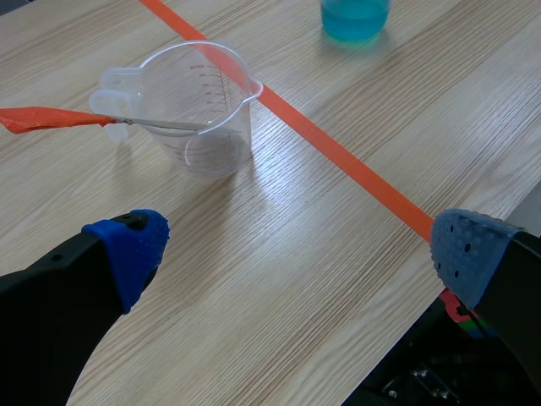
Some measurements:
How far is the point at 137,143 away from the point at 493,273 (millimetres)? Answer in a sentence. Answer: Taking depth into account, the point at 137,143 and the point at 493,273 are 321mm apart.
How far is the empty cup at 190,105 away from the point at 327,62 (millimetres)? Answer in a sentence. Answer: Taking depth into account, the empty cup at 190,105 and the point at 327,62 are 165mm apart.
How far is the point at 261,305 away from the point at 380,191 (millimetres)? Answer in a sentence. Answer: Taking depth into account, the point at 261,305 and the point at 380,191 are 144mm apart.
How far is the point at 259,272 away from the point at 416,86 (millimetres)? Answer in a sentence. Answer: Taking depth into account, the point at 259,272 and the point at 416,86 are 258mm apart.
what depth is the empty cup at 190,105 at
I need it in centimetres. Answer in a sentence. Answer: The distance between the lens and the empty cup at 190,105 is 31.0cm.
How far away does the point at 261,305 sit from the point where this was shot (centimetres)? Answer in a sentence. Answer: The point at 261,305 is at a depth of 25.6cm.
